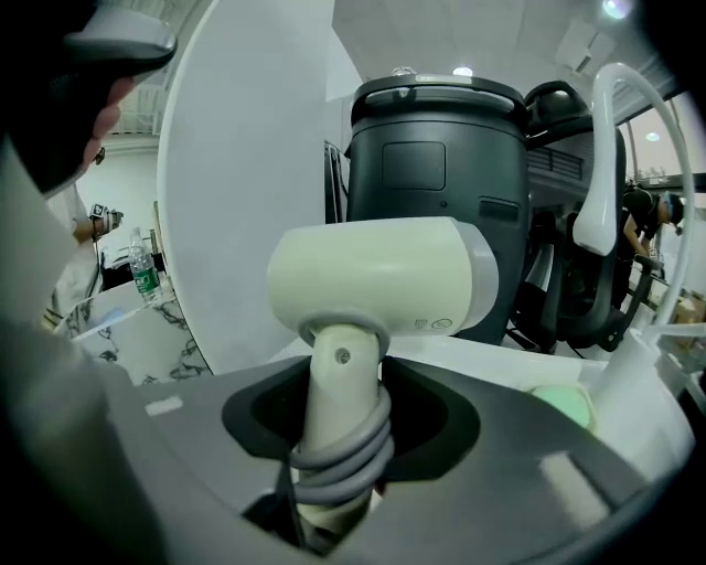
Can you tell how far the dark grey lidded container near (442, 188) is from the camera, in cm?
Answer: 35.4 centimetres
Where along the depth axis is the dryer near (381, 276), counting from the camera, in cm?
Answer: 7.5 centimetres
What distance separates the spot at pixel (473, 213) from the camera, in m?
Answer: 0.345 metres
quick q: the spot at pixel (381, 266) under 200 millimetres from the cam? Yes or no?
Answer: yes
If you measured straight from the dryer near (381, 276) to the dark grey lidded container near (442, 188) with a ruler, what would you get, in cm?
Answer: 41.2 centimetres
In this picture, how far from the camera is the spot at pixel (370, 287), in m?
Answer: 0.076 metres
